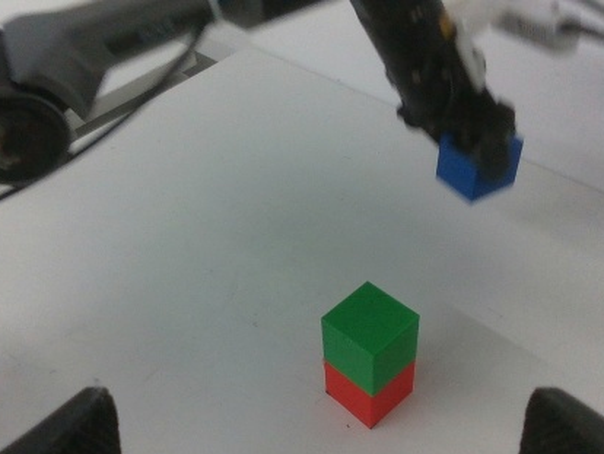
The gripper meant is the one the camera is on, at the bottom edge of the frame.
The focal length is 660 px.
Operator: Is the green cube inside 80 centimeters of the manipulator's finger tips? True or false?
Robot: True.
